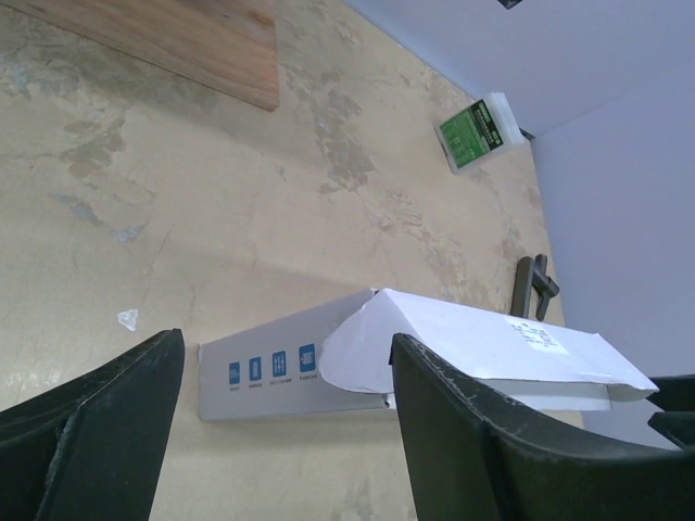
[request] Tell me the distance between the camera and the point at (445,459).
a: 9.2 centimeters
b: 4.9 centimeters
[reply] a
[request] Is the dark T-shaped handle at (533,284) less than 37 centimeters away from where the picture was taken?
a: No
b: Yes
[reply] a
[request] Estimate the real-world distance between the dark T-shaped handle at (533,284) and the point at (445,459).
a: 48.3 centimeters
b: 79.4 centimeters
[reply] b
[request] Which is closest to the camera between the point at (374,76) and the point at (133,99)?
a: the point at (133,99)
b: the point at (374,76)
[reply] a
[request] Out of the point at (430,318) and the point at (202,138), which one is the farther away?
a: the point at (202,138)
b: the point at (430,318)
[reply] a
[request] How far off is the point at (133,99) from the point at (202,138)?
a: 7.1 centimeters
b: 2.8 centimeters
c: 1.7 centimeters
d: 4.4 centimeters
[reply] a
